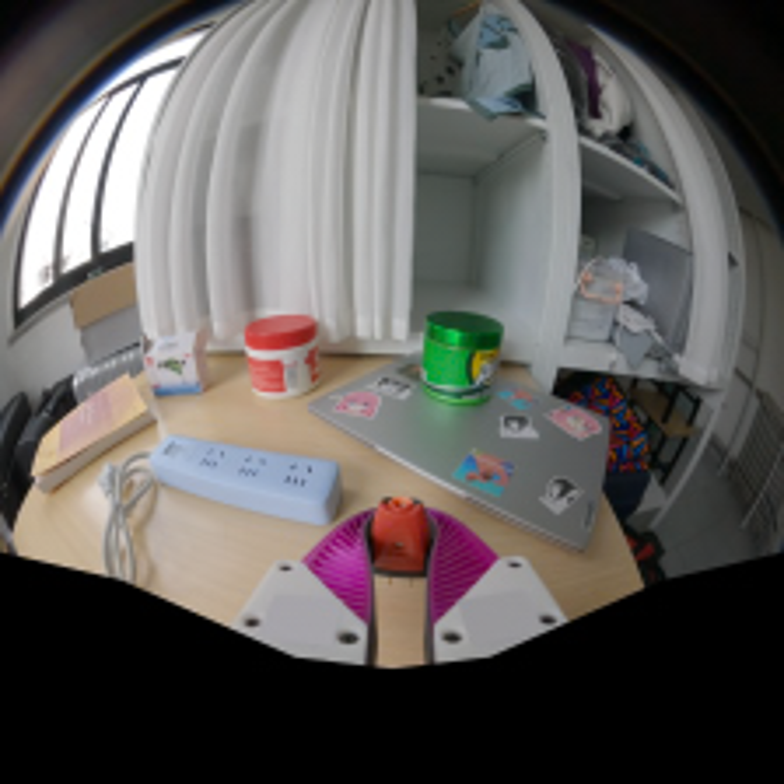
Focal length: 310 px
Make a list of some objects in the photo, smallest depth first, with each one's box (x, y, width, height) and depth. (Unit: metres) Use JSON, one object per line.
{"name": "blue power strip", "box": [150, 438, 190, 87], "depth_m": 0.208}
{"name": "silver laptop", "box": [308, 354, 301, 196], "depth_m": 0.259}
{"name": "green jar", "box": [424, 312, 80, 94], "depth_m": 0.312}
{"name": "white jar with red lid", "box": [245, 315, 73, 84], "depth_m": 0.343}
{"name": "small white box", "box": [144, 329, 62, 67], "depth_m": 0.353}
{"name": "clear plastic bag", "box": [602, 256, 46, 48], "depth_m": 0.442}
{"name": "colorful patterned bag", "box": [567, 378, 84, 94], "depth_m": 0.557}

